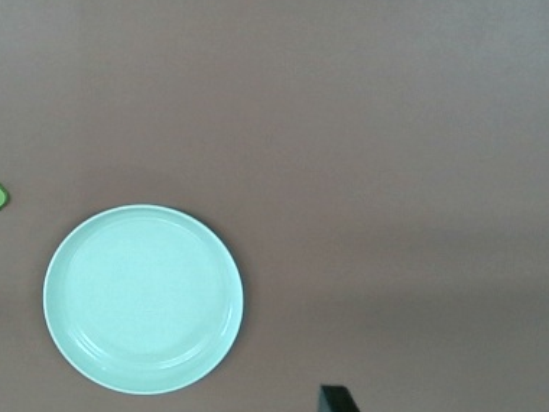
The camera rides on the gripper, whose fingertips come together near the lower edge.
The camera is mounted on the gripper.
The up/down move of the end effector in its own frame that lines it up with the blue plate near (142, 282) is 7.7 cm down.
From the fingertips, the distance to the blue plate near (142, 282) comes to 41.1 cm.
